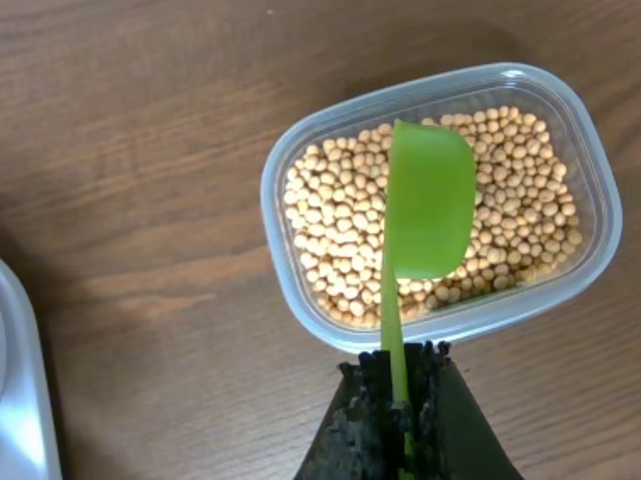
**Give me the range from the camera to the point at x=224, y=141. Measure in millimeters.**
345mm

**Compute the depth of the point at x=98, y=325 in camera coordinates. Measure in millimeters.**
339mm

**Which has the larger depth value, the point at x=281, y=164 or the point at x=555, y=7?**
The point at x=555, y=7

**What's the distance from my viewpoint to the point at x=396, y=44? Measure in millimeters.**
339mm

